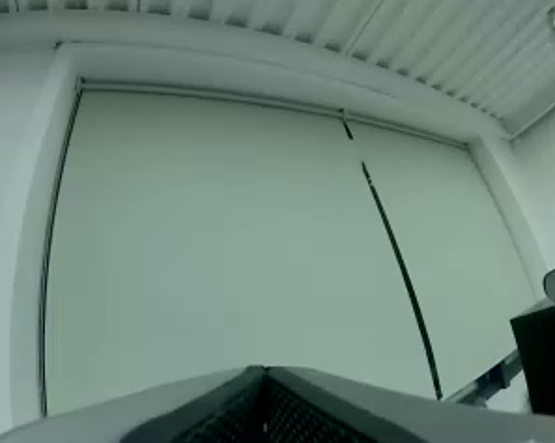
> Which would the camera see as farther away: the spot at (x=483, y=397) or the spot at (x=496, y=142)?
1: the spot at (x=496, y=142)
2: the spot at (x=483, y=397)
1: the spot at (x=496, y=142)
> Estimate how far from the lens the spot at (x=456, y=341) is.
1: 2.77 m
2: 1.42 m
2: 1.42 m
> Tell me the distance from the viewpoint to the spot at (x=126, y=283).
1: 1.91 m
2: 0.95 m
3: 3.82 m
2: 0.95 m
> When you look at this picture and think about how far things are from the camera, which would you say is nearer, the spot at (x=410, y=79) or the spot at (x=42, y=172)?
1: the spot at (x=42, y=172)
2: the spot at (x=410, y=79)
1: the spot at (x=42, y=172)
